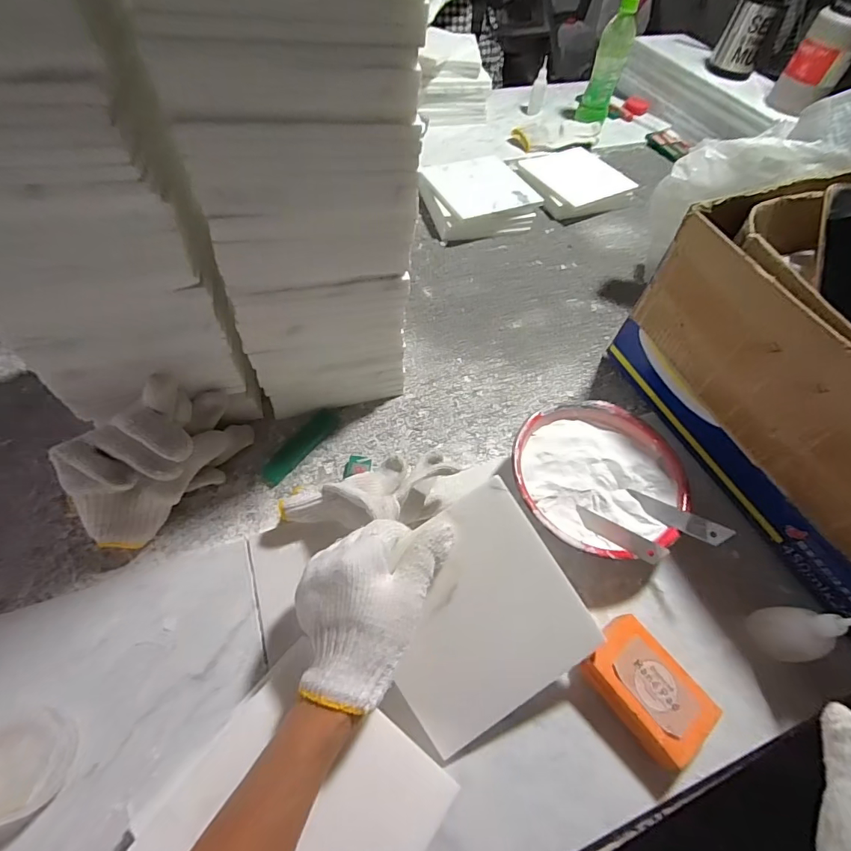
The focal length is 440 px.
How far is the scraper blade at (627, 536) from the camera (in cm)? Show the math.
Opposite edges: (576, 510), (667, 555)
Actual size ≈ 9.1 cm
Size in the image = sqrt((667 - 576)^2 + (555 - 510)^2) = 102 px
Distance from the camera = focal length * actual size / size in the image = 440 * 9.1 / 102 = 39.3 cm
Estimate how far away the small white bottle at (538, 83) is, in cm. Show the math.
Opposite edges: (546, 56), (531, 115)
Actual size ≈ 13.1 cm
Size in the image = sqrt((546 - 531)^2 + (115 - 56)^2) = 61 px
Distance from the camera = focal length * actual size / size in the image = 440 * 13.1 / 61 = 94.5 cm
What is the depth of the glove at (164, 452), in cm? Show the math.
Opposite edges: (75, 510), (229, 399)
Actual size ≈ 17.6 cm
Size in the image = sqrt((229 - 75)^2 + (510 - 399)^2) = 190 px
Distance from the camera = focal length * actual size / size in the image = 440 * 17.6 / 190 = 40.8 cm
